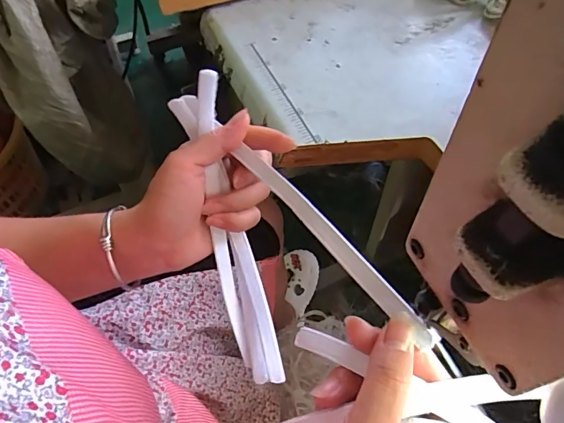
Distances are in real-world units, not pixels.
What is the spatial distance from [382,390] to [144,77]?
1.625 metres

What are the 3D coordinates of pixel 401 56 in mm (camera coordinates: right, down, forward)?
(157, -204, 571)

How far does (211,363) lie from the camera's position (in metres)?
0.537

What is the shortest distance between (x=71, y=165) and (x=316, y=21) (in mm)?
532

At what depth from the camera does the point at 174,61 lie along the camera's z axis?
64.64 inches

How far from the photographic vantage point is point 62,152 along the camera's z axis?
78.1 centimetres

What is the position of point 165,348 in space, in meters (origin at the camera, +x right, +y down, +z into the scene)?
(-0.136, 0.161, 0.502)

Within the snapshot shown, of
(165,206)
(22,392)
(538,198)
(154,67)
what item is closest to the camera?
(538,198)

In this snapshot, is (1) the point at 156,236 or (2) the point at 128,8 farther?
(2) the point at 128,8

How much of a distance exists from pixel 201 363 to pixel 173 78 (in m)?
1.348

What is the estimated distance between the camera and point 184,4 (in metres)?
0.615

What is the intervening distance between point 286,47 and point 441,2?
234mm

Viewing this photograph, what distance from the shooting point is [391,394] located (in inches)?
8.37

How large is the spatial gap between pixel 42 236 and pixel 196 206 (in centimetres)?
13.3

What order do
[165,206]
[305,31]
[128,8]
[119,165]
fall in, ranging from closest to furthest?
[165,206] → [305,31] → [119,165] → [128,8]

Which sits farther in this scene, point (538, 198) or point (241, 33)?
point (241, 33)

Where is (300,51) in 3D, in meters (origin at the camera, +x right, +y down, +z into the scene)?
(0.025, -0.217, 0.584)

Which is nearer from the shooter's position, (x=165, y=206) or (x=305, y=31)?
(x=165, y=206)

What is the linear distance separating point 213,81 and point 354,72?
0.306 m

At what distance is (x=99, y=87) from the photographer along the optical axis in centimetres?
82.1

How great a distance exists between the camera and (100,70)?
81.2 cm

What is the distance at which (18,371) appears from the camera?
0.196 meters

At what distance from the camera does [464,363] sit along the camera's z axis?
23.9cm
